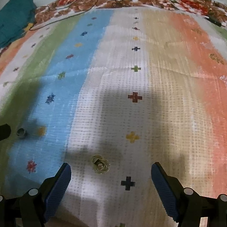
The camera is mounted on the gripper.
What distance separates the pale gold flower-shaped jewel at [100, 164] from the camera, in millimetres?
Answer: About 157 millimetres.
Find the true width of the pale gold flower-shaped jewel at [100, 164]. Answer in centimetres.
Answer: Looks like 2.1 centimetres.
